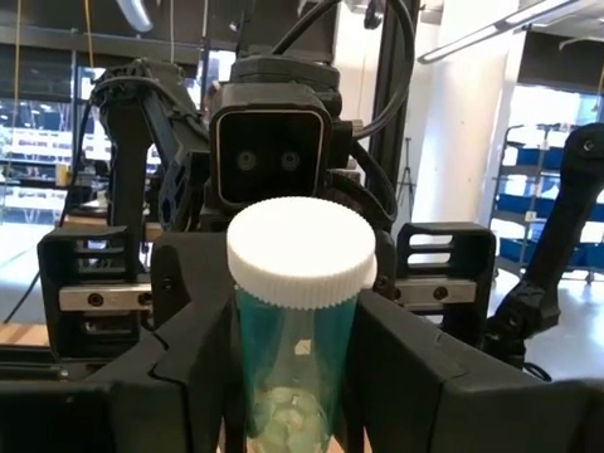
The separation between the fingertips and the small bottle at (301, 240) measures 0.04m.
